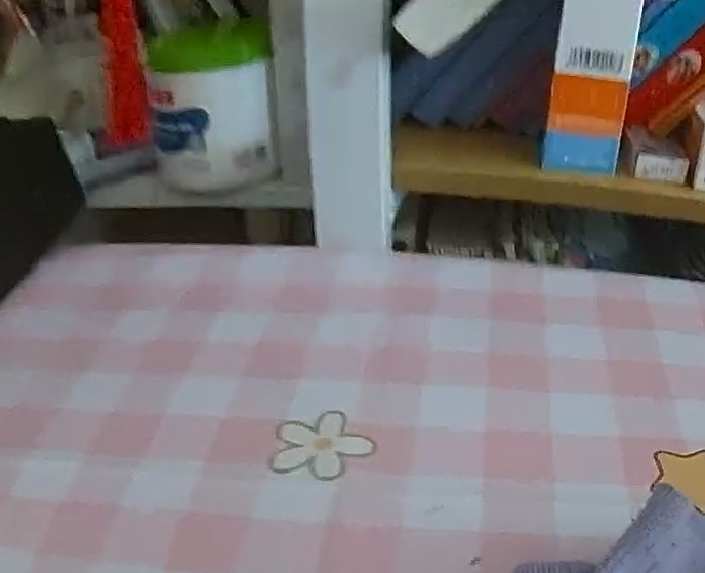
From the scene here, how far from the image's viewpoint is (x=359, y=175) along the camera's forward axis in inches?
16.00

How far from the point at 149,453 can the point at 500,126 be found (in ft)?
0.978

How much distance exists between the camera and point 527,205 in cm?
51.2

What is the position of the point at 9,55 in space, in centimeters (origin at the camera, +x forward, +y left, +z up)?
(52.6, 26.5, 18.2)

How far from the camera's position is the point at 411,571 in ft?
0.765

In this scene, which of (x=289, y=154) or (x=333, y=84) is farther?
(x=289, y=154)

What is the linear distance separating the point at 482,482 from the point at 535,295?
135mm

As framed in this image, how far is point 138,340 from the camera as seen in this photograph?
0.362 meters

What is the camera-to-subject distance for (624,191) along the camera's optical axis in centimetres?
39.6

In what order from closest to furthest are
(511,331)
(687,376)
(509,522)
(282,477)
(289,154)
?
(509,522), (282,477), (687,376), (511,331), (289,154)

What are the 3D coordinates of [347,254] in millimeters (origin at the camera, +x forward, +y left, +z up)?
(418, 3, 17)

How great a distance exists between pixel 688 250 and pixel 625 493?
30.3 centimetres

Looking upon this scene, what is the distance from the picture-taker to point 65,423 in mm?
311

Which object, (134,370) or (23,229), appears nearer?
(134,370)

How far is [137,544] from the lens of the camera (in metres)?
0.251

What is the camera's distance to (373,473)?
27.3 centimetres

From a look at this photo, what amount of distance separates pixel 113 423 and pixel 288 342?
0.289 ft
